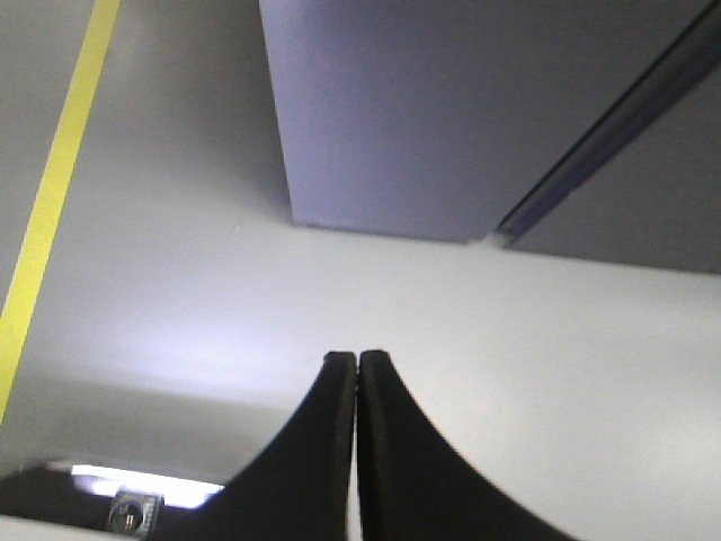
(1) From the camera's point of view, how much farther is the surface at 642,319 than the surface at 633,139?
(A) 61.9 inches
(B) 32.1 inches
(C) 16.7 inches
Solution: C
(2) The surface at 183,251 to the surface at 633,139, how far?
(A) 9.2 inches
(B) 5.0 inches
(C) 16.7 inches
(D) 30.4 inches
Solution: D
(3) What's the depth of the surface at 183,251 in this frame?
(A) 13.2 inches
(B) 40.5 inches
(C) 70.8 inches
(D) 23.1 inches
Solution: B
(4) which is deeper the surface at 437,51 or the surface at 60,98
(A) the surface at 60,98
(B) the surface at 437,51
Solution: A
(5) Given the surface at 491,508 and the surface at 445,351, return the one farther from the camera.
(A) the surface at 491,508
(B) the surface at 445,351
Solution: B
